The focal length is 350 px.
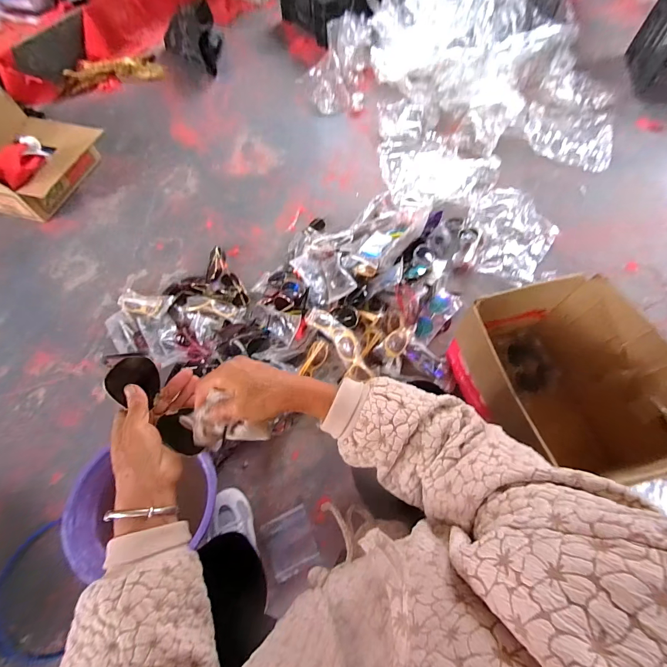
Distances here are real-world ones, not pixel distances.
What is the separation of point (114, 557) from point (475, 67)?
71.11 inches

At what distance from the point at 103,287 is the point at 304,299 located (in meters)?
0.635

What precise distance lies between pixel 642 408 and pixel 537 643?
2.650ft

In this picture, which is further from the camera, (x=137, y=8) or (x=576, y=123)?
(x=137, y=8)

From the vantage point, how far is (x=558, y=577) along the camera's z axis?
154 mm

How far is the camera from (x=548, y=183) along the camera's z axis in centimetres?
124.7

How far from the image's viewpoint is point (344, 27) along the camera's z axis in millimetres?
1521

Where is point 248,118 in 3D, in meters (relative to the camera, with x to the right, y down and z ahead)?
(-0.356, -0.893, 1.454)

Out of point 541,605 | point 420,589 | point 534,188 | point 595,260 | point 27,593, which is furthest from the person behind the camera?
point 534,188

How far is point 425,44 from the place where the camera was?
4.699ft

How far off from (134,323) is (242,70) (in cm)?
138.9

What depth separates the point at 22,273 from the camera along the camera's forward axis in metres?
1.090

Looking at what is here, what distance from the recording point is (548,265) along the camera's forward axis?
1.151 metres

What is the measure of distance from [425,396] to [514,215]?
3.125 feet

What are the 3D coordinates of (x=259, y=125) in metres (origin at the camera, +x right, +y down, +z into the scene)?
(-0.303, -0.855, 1.435)

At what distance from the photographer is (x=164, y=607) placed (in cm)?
29.4

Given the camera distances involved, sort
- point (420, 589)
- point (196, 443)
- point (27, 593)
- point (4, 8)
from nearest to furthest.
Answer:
1. point (420, 589)
2. point (196, 443)
3. point (27, 593)
4. point (4, 8)

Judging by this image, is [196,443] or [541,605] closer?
[541,605]

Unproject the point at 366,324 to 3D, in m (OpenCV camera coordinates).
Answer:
(0.090, -0.025, 0.951)

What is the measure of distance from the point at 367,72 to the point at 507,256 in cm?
113.8

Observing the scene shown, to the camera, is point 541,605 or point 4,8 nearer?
point 541,605

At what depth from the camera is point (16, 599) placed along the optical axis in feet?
2.365

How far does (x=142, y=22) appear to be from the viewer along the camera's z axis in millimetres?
1827
